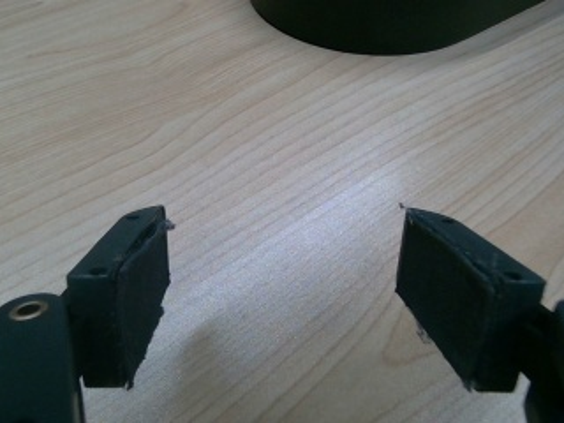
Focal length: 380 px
Prompt: What's the camera depth reading for the point at x=333, y=284? [centimetres] No need to be exact.
Response: 13 cm

Prompt: Looking at this photo, would you say the point at x=242, y=171 is nearer to the camera than the point at x=85, y=358?
Response: no

Prompt: The dark oval tray at x=393, y=22 — depth? [centimetres] No need to be exact.
Response: 19 cm

Prompt: Looking at this photo, would you say the point at x=526, y=192 is nearer to the camera than the point at x=423, y=27?
Response: yes

Prompt: depth of the wooden table at x=138, y=113
[centimetres] No need to be exact.
Response: 17 cm

Prompt: Camera distance of the point at x=244, y=164? [centimetres] No need to be exact.
Response: 16 cm

Prompt: Find the depth of the point at x=43, y=150. [centimetres] No need to be exact.
Response: 16 cm

Prompt: How far are the wooden table at x=138, y=113 and the point at x=526, y=192 from each other? [centimetres] No need to be exact.
Response: 17 cm

